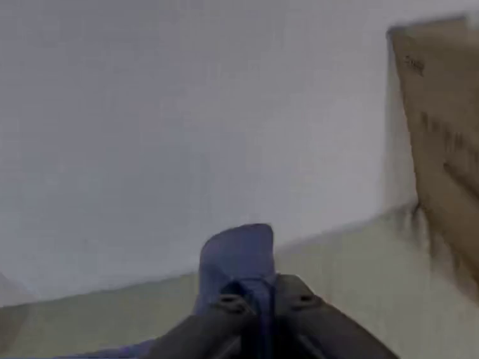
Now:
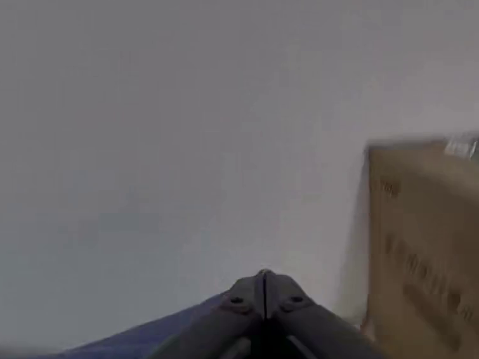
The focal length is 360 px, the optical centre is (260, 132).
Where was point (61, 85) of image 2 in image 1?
[86, 32]
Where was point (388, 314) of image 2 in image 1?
[435, 196]
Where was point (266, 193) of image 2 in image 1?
[298, 93]
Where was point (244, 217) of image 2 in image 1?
[281, 120]
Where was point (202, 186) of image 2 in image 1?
[235, 96]
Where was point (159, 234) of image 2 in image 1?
[204, 151]
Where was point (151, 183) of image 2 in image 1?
[187, 103]
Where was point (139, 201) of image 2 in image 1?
[179, 122]
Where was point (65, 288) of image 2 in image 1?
[127, 221]
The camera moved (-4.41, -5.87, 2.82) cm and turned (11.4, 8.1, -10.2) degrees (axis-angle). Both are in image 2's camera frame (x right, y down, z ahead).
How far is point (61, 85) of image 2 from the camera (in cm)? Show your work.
Same point in image 1: (86, 32)
Lens distortion: too large to triangulate
Depth ~ 69.3 cm
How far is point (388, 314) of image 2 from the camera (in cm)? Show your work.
Same point in image 1: (435, 196)
Lens distortion: too large to triangulate
Depth ~ 71.6 cm
